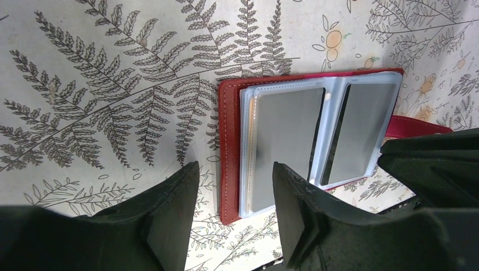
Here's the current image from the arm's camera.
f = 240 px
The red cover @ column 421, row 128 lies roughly 17.5 centimeters from the fingertips.
